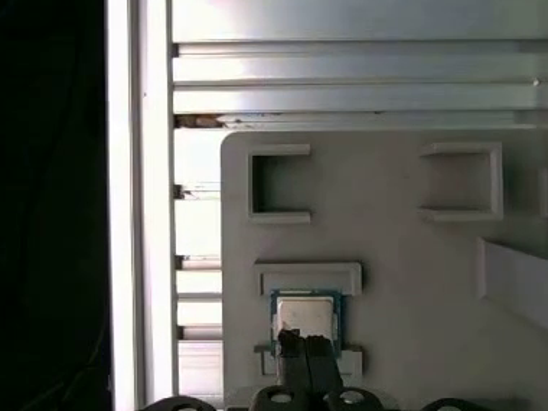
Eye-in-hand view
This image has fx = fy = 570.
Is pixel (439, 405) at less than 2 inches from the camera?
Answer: Nope
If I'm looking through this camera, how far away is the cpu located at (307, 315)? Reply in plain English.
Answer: About 12.0 inches.
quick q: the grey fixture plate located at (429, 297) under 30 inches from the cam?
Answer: Yep
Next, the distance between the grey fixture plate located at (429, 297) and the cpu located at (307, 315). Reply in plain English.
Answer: Around 2.7 inches.
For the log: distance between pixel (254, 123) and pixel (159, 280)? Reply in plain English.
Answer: Roughly 4.1 inches in a straight line.
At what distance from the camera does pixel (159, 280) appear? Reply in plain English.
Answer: Estimated at 12.8 inches.
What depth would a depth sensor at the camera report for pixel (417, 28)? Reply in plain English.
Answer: Depth: 12.4 inches.
